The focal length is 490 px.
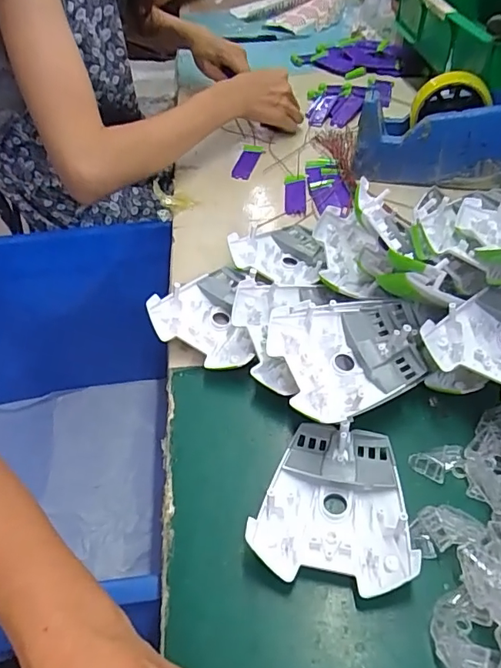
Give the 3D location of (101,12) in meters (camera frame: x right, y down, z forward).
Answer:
(-0.198, -0.427, 0.658)

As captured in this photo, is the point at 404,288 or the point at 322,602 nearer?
the point at 322,602

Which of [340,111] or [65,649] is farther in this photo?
[340,111]

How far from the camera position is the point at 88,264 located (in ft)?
2.268

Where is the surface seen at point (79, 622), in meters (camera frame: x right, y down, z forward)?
(-0.084, 0.143, 0.249)

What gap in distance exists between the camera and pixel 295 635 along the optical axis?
290mm

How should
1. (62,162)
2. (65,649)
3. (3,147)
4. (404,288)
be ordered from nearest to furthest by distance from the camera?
(65,649) → (404,288) → (62,162) → (3,147)

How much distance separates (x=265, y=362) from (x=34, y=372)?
593 mm

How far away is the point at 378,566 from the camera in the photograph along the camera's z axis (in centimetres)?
30.0

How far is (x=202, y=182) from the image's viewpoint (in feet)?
2.104

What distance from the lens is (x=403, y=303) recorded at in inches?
16.39

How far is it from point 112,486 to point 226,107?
0.587 metres

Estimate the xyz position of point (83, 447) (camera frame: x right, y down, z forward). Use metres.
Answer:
(-0.281, 0.191, 0.847)

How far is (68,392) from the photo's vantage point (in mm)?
904

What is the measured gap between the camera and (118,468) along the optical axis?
80.9 cm

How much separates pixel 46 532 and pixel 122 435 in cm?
56.9

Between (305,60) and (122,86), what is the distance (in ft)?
1.285

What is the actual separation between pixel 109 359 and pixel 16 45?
474 mm

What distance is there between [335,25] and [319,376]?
98.9cm

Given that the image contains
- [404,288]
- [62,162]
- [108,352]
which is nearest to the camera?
[404,288]

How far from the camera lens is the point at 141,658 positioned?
0.244 m

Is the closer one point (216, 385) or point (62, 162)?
point (216, 385)

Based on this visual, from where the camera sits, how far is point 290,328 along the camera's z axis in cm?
39.6
